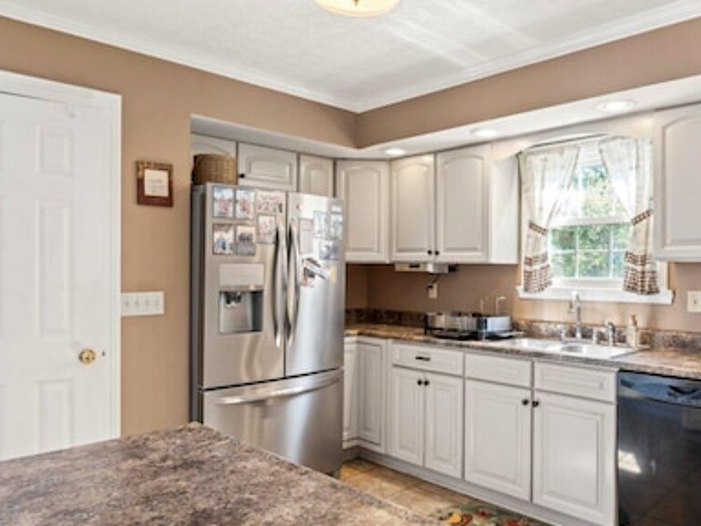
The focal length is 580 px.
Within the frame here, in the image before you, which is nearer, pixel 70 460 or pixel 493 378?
pixel 70 460

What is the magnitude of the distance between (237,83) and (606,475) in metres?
2.87

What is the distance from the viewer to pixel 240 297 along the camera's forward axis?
130 inches

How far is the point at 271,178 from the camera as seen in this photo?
13.1 feet

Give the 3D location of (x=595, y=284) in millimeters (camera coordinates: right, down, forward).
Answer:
(1481, 132, 3306)

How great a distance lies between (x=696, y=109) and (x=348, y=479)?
2881 millimetres

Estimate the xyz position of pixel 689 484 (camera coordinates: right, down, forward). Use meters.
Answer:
(1.43, 0.94, 2.26)

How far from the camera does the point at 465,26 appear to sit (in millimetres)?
2671

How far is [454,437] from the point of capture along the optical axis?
10.8 ft

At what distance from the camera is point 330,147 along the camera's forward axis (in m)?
3.96

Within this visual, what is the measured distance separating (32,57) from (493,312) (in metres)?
2.88

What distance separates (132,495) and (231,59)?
9.10ft

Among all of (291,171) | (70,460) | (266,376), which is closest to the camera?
(70,460)

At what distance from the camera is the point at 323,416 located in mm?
3562

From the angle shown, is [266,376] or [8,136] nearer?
[8,136]

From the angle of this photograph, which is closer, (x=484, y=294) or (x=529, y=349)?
(x=529, y=349)

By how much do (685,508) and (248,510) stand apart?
7.22 feet

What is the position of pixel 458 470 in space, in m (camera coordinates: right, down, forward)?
(0.63, 1.19, 3.26)

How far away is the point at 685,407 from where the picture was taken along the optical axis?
88.9 inches

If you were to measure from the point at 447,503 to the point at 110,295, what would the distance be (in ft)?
6.83

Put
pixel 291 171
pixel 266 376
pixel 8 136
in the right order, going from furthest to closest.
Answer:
pixel 291 171
pixel 266 376
pixel 8 136

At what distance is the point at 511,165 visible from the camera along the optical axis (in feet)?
12.0

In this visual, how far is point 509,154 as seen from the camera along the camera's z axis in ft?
11.5
